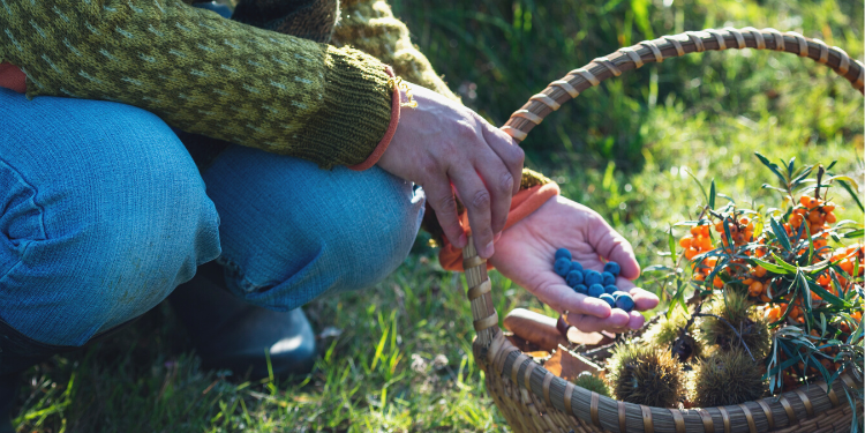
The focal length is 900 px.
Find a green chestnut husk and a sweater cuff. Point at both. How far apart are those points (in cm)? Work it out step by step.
Green chestnut husk: at (645, 375), depth ≈ 68.7 cm
Sweater cuff: at (351, 110), depth ≈ 68.7 cm
Offset in the image plane ≈ 30.2 cm
Depth offset = 68.7 - 68.7 = 0.0 cm
Straight-line distance = √(offset in the image plane² + depth offset²) = √(30.2² + 0.0²) = 30.2 cm
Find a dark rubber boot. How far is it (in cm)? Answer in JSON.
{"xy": [241, 329], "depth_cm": 91.5}
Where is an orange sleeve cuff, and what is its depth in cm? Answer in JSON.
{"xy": [513, 217], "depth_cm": 79.7}
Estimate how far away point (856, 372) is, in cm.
64.7
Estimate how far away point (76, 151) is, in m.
0.634
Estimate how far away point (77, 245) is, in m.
0.621
